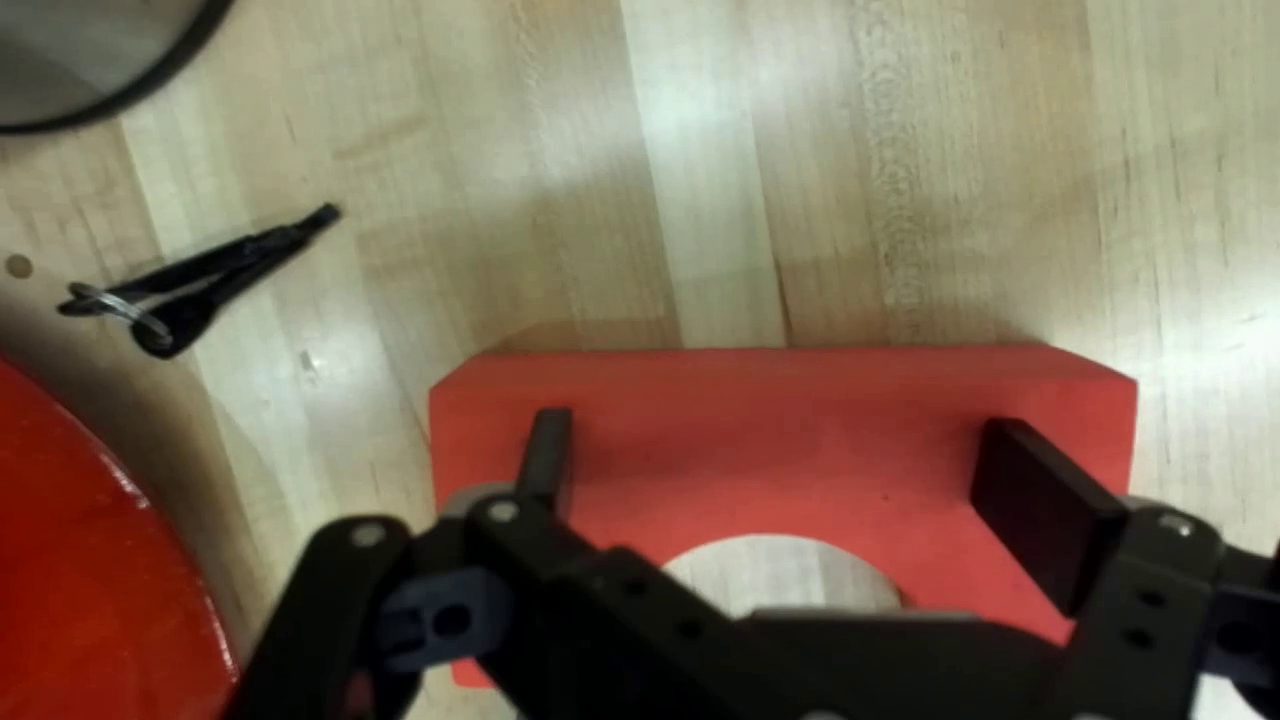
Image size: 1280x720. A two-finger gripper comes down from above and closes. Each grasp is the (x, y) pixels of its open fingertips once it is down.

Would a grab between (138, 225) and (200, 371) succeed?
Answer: Yes

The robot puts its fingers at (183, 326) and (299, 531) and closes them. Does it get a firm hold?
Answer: No

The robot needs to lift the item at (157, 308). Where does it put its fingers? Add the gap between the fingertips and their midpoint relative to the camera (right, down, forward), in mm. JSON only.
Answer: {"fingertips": [[110, 182], [227, 404]], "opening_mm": 64, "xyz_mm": [-125, -17, 195]}

